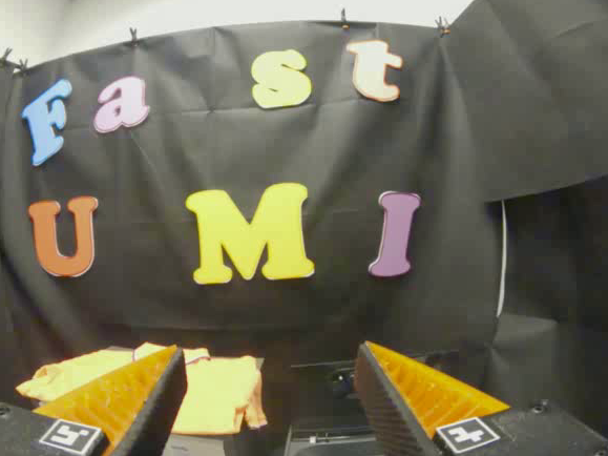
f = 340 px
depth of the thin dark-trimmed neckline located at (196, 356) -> 61 cm.
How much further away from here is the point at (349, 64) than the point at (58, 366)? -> 49 cm.
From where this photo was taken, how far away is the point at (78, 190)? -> 93 cm.
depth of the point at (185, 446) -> 33 cm.
